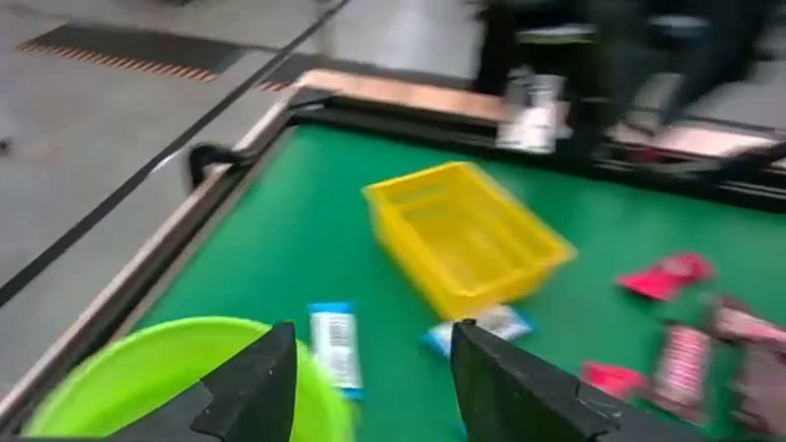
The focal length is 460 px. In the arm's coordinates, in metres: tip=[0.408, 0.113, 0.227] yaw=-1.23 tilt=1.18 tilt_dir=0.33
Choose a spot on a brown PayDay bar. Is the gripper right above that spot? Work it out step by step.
Brown PayDay bar: at (676, 389)
Going straight down, the gripper lands: below the picture
Gap right in the picture ≈ 0.243 m
Gap up in the picture ≈ 0.117 m
Picture right, in the arm's axes = (cos(yaw), sin(yaw)) = (cos(-1.23), sin(-1.23)) = (0.334, -0.942)
Picture up, in the arm's axes = (-sin(yaw), cos(yaw)) = (0.942, 0.334)
Move = gap right · picture right + gap up · picture up = 0.243 · (0.334, -0.942) + 0.117 · (0.942, 0.334) = (0.191, -0.190) m
Target = tip + move = (0.408, 0.113) + (0.191, -0.190) = (0.599, -0.077) m
Distance to move = √(0.191² + (-0.190)²) = 0.269 m
Lined up (within 0.02 m)? 0.269 ≥ 0.02, so no
